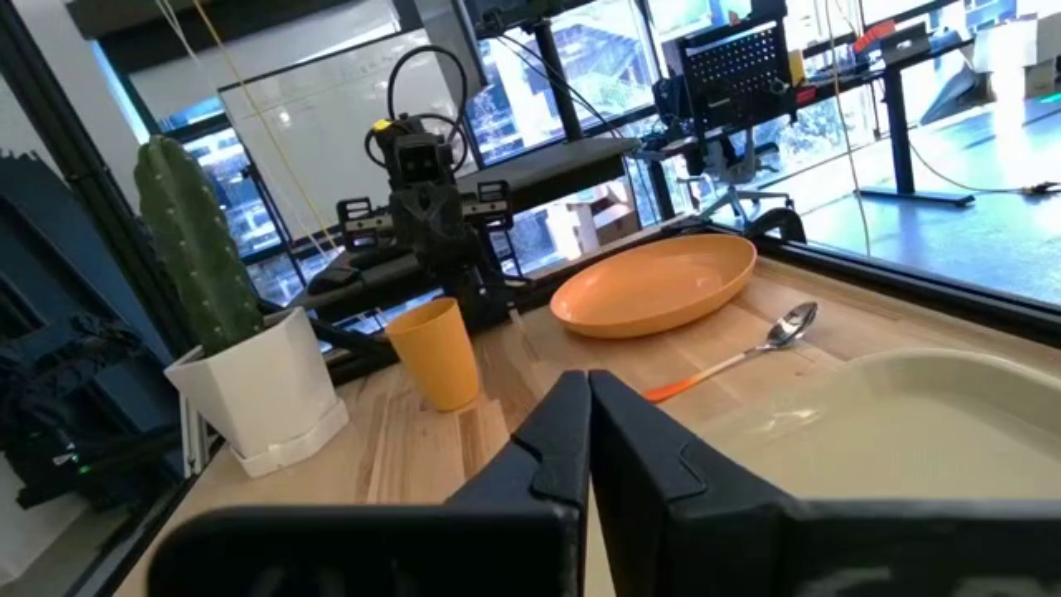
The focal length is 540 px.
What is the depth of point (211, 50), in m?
3.154
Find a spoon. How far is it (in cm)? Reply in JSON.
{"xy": [789, 329], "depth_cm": 48.1}
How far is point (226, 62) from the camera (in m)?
3.127
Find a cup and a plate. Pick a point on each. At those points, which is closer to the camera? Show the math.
Cup: pixel (425, 332), depth ≈ 52.6 cm
Plate: pixel (668, 281), depth ≈ 69.2 cm
Comparison: 52.6 < 69.2
Closer to the camera: cup
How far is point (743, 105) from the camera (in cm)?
231.3
